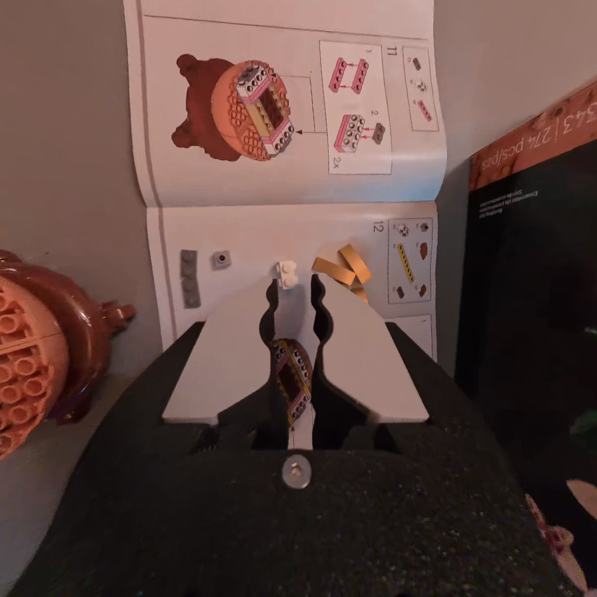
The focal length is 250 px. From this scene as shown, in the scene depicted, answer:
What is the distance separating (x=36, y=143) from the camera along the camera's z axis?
131mm

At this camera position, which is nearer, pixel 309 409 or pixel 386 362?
pixel 386 362

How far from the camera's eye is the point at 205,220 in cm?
14.5

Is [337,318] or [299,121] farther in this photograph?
[299,121]

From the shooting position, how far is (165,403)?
0.066 metres

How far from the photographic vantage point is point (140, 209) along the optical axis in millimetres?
141

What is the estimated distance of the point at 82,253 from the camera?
0.138 metres

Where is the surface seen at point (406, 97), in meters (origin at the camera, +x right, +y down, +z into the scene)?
(0.065, -0.122, 0.151)

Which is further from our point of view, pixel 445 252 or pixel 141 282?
pixel 445 252

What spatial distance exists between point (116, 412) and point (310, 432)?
130mm

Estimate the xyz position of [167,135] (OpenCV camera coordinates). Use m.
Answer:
(-0.071, -0.088, 0.135)

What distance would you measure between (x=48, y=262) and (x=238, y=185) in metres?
0.111

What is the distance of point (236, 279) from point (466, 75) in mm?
194

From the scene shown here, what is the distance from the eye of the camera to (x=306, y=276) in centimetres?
15.6

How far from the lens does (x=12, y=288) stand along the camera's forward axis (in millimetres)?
91

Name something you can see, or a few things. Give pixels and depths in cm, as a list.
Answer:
- dark set box (533, 258): 12.5 cm
- grey plate (190, 278): 14.4 cm
- small grey brick (221, 259): 14.6 cm
- open instruction booklet (258, 232): 15.0 cm
- small white brick (288, 274): 14.8 cm

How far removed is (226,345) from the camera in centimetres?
8.4

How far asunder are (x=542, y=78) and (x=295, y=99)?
0.168 meters
